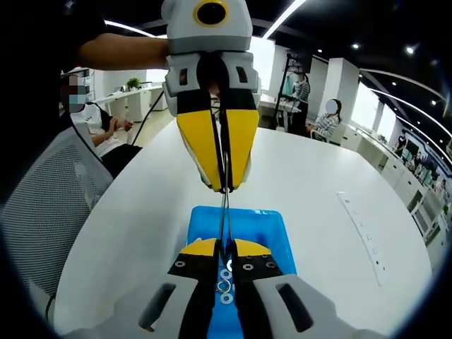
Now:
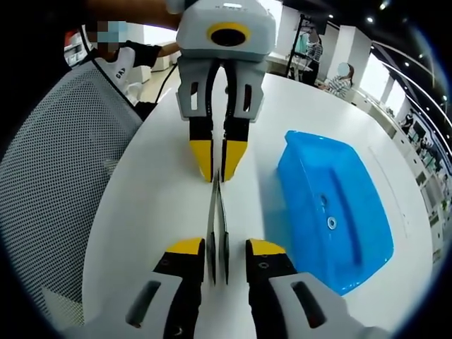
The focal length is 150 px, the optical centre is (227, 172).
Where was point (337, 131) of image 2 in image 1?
[294, 184]
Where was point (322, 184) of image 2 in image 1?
hidden
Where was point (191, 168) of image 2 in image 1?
[133, 226]
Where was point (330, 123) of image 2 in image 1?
[288, 177]
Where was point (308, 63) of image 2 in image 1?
[297, 105]
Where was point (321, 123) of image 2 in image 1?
[276, 180]
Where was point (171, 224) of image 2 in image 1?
[113, 261]
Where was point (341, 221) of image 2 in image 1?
hidden
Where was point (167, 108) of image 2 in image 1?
[133, 169]
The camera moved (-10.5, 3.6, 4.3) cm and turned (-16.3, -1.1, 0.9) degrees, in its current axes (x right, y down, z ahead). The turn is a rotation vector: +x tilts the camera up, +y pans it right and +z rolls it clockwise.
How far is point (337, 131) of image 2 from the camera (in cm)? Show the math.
In image 1: (294, 184)
Lens distortion: too large to triangulate
Depth by eye ≈ 29.6 cm
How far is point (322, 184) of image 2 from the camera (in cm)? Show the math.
In image 1: hidden, so can't triangulate
Depth by eye ≈ 17.6 cm
